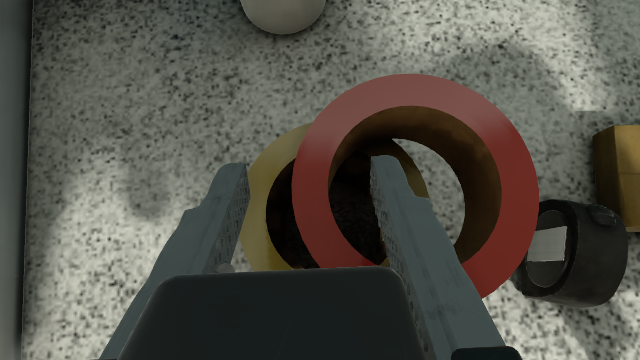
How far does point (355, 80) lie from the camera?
34.2 cm

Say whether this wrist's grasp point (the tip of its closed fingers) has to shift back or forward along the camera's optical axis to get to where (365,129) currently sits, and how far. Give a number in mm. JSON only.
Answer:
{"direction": "forward", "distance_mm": 31}

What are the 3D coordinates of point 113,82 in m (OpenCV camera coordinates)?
(-0.180, -0.085, 0.347)

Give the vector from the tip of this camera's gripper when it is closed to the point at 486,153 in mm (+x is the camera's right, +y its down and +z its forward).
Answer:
(80, -11, 13)

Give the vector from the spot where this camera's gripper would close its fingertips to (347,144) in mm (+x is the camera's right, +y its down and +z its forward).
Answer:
(18, -17, 32)

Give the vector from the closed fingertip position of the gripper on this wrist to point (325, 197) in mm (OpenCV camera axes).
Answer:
(7, 9, 6)

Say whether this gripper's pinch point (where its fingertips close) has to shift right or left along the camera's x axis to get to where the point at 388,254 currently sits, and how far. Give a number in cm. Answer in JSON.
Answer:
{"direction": "right", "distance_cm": 2.6}

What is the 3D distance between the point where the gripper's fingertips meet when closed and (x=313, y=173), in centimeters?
0.9

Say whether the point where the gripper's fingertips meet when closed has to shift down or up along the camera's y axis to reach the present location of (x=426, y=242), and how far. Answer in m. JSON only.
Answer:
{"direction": "down", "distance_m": 0.018}

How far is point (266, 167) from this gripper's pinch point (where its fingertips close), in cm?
6.5

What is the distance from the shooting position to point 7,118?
32.3cm

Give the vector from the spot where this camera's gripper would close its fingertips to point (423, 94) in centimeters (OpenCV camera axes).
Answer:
(5.2, -3.8, 1.6)

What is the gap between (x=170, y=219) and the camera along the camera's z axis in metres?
0.32

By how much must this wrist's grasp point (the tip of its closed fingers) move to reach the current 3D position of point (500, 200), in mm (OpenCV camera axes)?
(83, 10, 5)

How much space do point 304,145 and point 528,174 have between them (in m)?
0.10

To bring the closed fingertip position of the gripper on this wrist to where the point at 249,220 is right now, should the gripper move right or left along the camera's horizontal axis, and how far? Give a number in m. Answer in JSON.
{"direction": "left", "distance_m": 0.035}

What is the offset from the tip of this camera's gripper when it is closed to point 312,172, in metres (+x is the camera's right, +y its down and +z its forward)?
(0.001, -0.002, 0.009)

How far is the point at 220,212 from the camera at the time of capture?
0.13 meters

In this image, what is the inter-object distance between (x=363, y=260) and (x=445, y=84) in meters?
0.09

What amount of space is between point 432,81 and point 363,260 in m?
0.09
